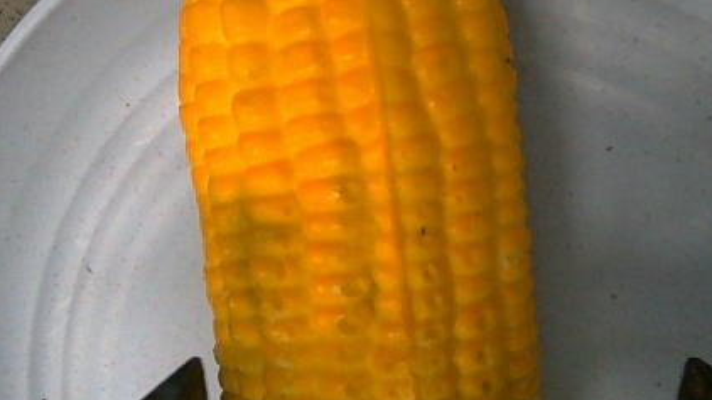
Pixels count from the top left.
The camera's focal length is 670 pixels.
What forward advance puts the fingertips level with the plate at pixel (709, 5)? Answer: 0.029 metres
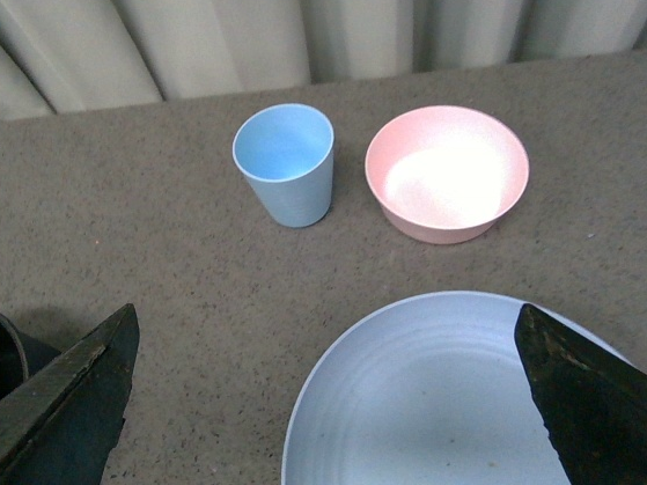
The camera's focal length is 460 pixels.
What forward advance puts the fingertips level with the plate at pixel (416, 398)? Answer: 0.118 metres
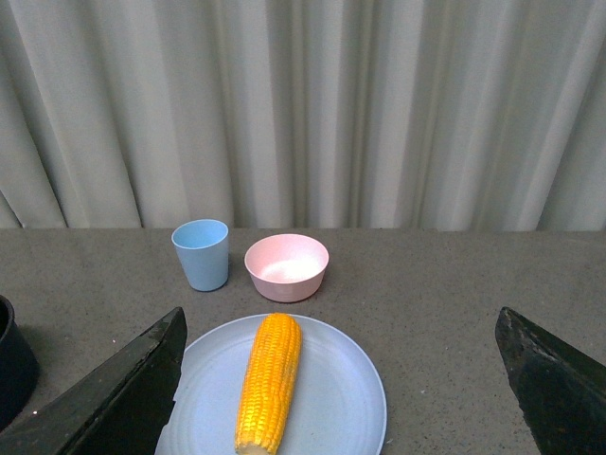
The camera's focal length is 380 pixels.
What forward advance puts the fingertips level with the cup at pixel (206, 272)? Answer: 0.349 metres
